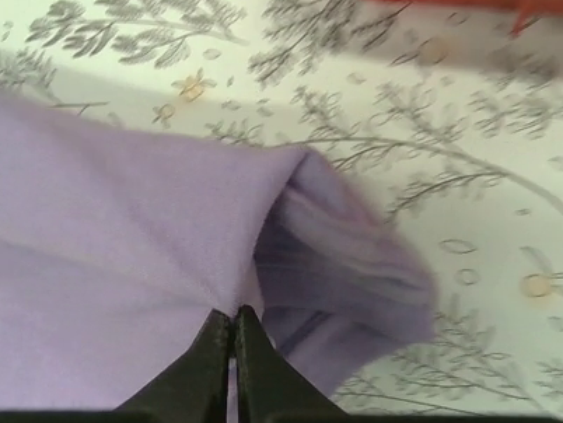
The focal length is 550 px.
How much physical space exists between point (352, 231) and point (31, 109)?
0.527 ft

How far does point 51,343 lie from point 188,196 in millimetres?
106

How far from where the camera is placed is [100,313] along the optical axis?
0.238 meters

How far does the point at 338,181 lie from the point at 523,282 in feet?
0.237

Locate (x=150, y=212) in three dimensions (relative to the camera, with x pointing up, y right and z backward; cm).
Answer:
(0.0, -5.2, -21.4)

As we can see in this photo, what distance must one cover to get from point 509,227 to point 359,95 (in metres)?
0.071

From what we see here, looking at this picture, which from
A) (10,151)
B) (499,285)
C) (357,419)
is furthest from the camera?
(10,151)

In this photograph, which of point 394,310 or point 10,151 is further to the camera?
point 10,151

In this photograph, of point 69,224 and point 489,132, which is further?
point 69,224

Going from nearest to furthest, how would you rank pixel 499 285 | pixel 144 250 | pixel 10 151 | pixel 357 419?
pixel 357 419 → pixel 499 285 → pixel 144 250 → pixel 10 151

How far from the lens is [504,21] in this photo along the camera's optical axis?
0.197m

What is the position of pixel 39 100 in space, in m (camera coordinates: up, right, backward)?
(0.053, -0.115, -0.256)

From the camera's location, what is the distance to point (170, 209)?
209mm

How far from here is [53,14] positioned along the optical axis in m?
0.254

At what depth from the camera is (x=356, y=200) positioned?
20.4cm

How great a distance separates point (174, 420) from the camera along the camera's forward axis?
72 mm

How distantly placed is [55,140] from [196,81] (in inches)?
2.68

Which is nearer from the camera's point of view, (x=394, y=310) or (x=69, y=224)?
(x=394, y=310)

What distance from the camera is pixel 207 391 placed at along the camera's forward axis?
0.280 feet

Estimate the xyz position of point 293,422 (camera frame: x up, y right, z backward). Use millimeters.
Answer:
(-13, 1, -34)

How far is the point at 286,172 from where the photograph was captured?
0.191 metres

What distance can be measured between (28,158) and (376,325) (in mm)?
167

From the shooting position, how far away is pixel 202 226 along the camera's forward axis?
0.201 meters
